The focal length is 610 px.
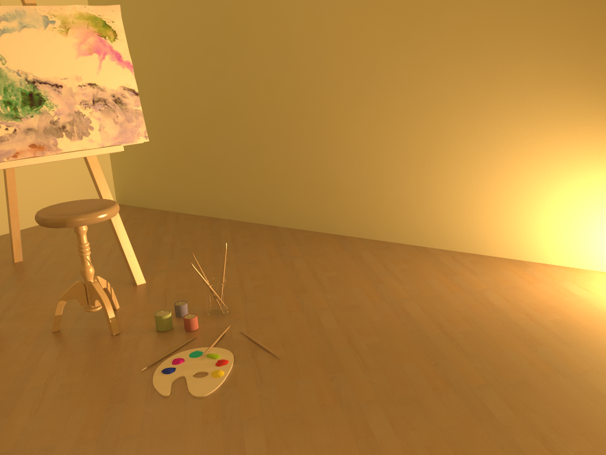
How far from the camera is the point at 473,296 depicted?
282 cm

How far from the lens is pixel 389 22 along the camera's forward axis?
11.0ft

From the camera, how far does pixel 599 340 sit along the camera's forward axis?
7.71 ft

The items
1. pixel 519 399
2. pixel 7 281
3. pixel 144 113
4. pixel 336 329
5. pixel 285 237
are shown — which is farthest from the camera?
pixel 144 113

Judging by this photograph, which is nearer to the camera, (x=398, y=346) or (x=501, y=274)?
(x=398, y=346)

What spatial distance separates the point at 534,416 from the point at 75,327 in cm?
195

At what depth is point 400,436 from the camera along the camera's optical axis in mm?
1843

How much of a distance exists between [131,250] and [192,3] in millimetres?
1908

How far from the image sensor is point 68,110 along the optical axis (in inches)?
117

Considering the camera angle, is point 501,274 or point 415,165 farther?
point 415,165

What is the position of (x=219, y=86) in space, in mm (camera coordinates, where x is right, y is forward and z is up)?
(-577, 4193, 979)

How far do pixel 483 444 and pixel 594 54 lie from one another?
1.93 m

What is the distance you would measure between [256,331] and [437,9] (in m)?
1.91

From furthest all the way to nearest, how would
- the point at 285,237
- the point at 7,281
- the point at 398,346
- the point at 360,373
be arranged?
the point at 285,237 → the point at 7,281 → the point at 398,346 → the point at 360,373

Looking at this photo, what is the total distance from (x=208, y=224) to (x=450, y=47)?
2.09 meters

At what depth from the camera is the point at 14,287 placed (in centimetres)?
332

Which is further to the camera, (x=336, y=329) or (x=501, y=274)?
(x=501, y=274)

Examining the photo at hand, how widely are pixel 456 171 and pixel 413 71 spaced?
1.95 ft

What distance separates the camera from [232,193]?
438cm

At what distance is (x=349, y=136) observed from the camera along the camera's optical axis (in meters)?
3.68

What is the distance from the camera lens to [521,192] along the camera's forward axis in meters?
3.16

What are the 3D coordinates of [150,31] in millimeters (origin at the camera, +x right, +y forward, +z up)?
(-1126, 4455, 1443)

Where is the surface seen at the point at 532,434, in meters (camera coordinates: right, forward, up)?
(0.68, 1.81, -0.61)
